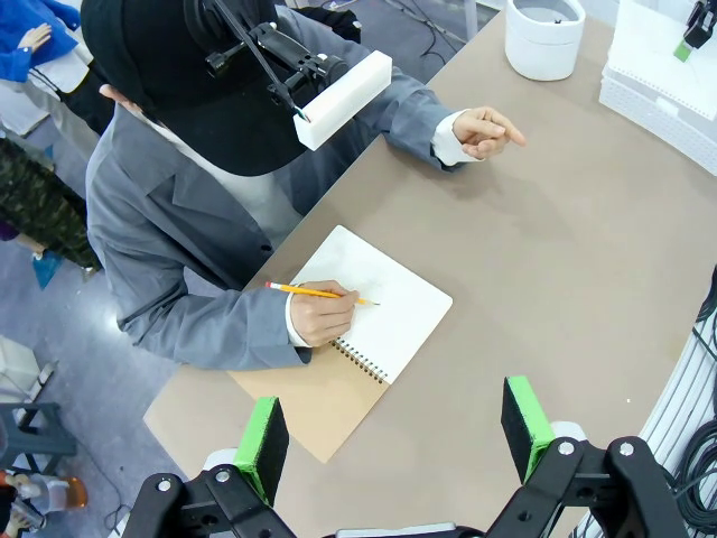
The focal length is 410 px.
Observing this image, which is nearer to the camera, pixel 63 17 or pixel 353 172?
pixel 353 172

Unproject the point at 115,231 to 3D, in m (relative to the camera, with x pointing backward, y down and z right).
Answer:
(-0.490, -0.060, -0.335)

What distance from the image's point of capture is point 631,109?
0.548 meters

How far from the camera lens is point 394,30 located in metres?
1.962

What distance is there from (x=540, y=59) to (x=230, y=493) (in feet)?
2.436

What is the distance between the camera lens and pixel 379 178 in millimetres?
628

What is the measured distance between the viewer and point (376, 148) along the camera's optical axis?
2.127 feet

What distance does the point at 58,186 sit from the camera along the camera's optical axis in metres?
1.402

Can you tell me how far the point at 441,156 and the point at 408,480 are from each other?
0.448 m

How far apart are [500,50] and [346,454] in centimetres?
75.5

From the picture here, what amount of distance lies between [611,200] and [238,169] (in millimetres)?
562

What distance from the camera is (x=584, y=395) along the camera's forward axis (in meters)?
0.461

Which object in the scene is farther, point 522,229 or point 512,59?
point 512,59

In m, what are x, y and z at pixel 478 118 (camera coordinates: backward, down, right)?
(-0.483, -0.203, 0.156)

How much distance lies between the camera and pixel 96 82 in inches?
51.03

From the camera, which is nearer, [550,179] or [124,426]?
[550,179]

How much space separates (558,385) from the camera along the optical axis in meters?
0.473

